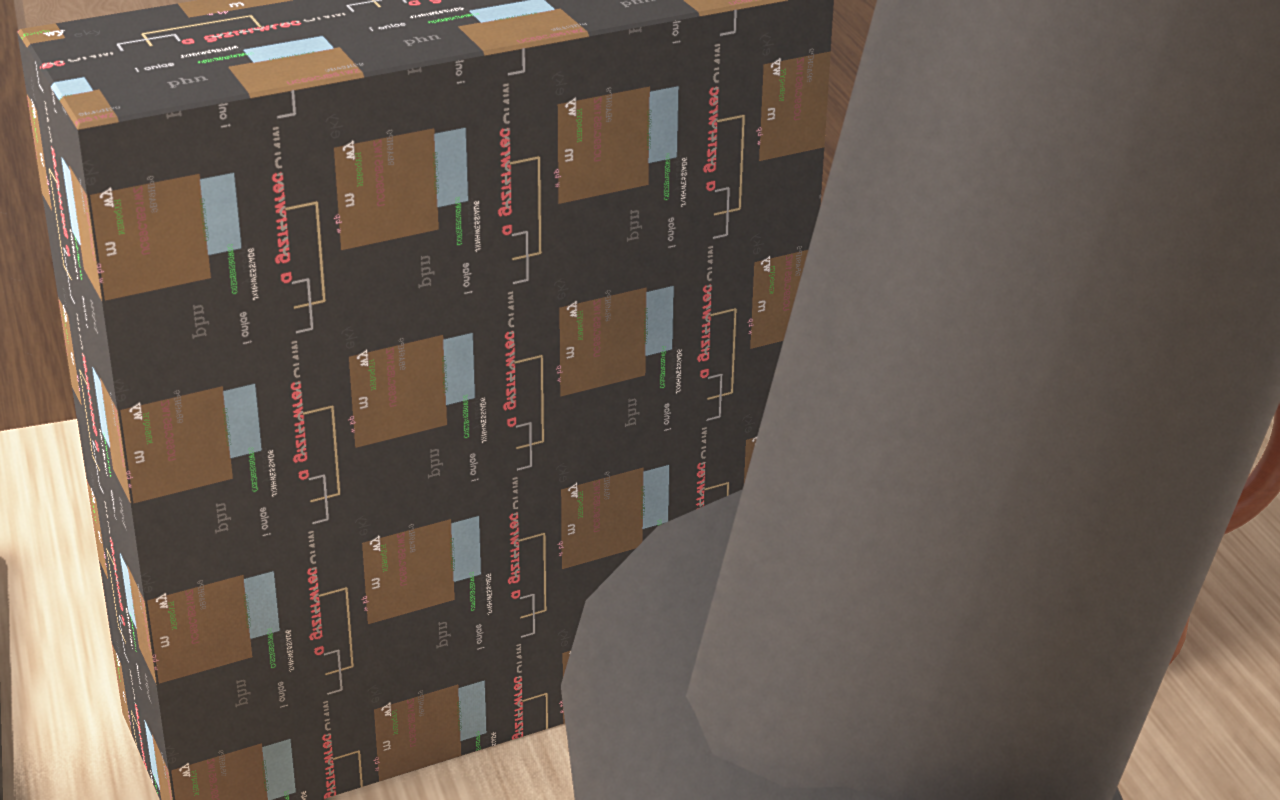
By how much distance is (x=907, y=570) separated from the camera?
335mm

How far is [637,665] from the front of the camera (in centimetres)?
41.3

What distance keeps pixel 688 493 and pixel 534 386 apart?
0.206 ft

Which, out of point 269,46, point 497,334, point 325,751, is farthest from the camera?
point 325,751

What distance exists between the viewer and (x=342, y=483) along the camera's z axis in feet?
1.685

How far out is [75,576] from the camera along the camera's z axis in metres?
0.642

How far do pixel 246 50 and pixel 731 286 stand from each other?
13.6cm

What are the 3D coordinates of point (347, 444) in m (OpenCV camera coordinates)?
(-0.069, 0.011, 0.509)

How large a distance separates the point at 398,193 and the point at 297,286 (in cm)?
3.1

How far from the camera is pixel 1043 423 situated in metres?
0.316

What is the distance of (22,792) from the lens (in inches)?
22.19

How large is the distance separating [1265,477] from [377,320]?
281 millimetres

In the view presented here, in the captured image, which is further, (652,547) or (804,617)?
(652,547)

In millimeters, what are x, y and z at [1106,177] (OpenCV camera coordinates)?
(64, -31, 295)

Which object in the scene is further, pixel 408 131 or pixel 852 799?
pixel 408 131

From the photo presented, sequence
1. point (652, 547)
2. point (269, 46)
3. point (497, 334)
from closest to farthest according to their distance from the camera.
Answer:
point (652, 547)
point (269, 46)
point (497, 334)

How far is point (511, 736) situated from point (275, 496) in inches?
4.46

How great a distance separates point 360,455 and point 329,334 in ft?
0.116

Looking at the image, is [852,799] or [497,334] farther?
[497,334]

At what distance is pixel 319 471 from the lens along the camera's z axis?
1.669 feet

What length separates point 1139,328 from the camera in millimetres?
307

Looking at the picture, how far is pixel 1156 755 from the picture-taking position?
1.907 ft

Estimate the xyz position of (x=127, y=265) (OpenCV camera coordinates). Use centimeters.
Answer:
(-11.0, -2.9, 45.9)
